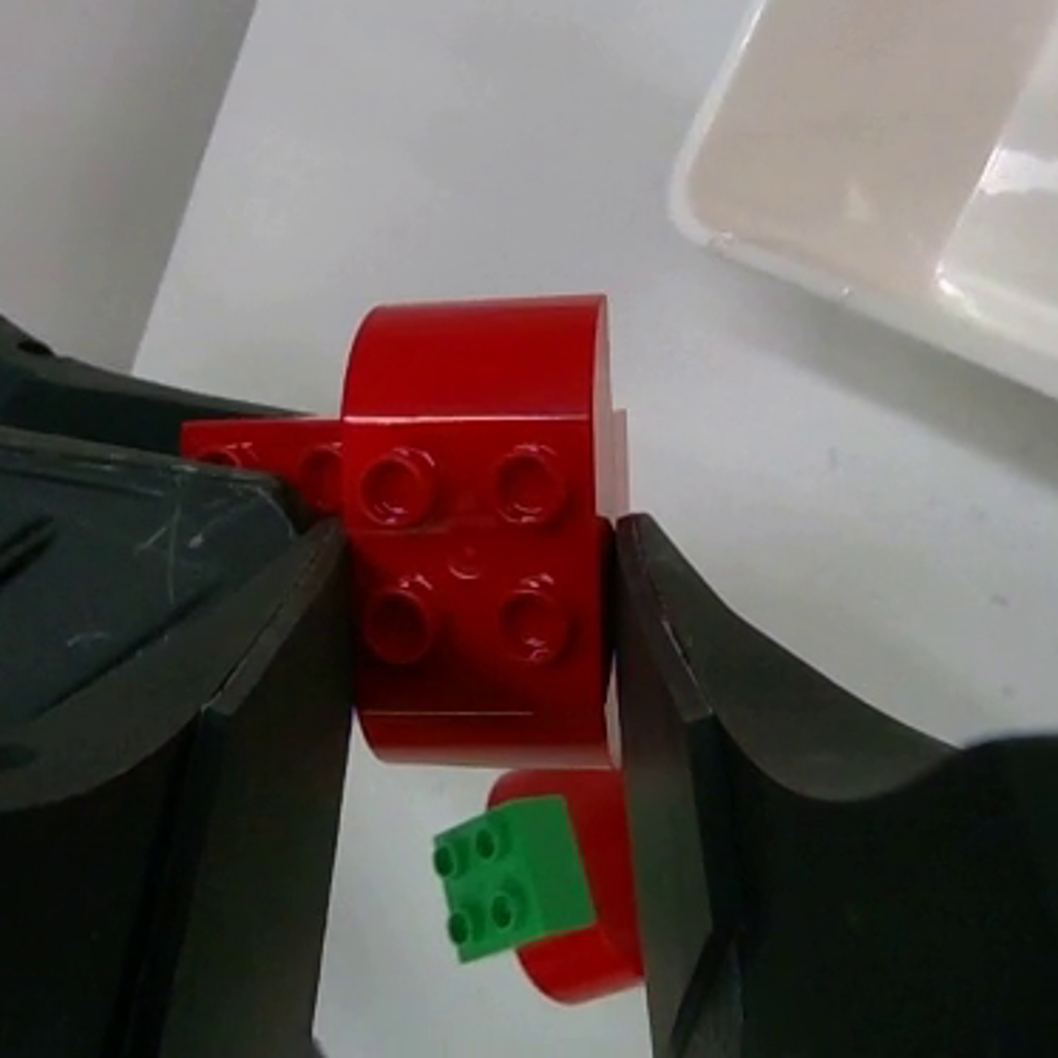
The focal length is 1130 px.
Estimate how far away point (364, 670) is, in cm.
13.5
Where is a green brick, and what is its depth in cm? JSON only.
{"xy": [511, 869], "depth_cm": 26.7}
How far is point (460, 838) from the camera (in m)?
0.281
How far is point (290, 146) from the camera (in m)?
0.542
